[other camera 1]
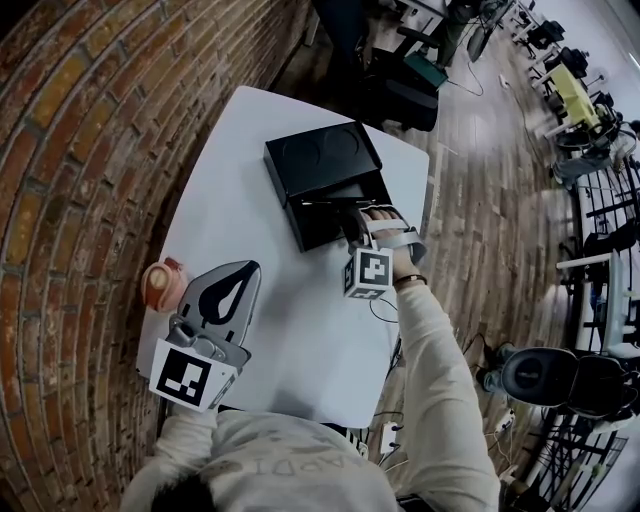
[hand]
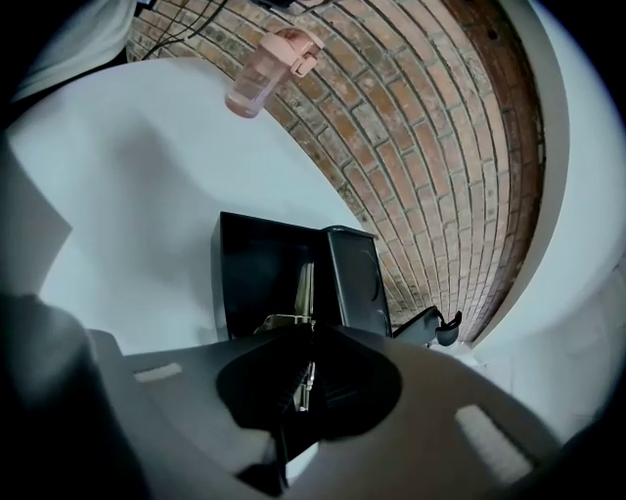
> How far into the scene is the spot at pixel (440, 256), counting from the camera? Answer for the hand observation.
565 millimetres
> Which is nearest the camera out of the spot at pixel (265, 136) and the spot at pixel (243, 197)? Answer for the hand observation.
the spot at pixel (243, 197)
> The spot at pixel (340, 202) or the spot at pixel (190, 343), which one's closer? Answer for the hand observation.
the spot at pixel (190, 343)
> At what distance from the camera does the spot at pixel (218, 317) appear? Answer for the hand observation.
133 millimetres
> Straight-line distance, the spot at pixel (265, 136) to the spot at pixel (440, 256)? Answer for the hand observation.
809 millimetres
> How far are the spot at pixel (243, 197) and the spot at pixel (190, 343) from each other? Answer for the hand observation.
185 millimetres
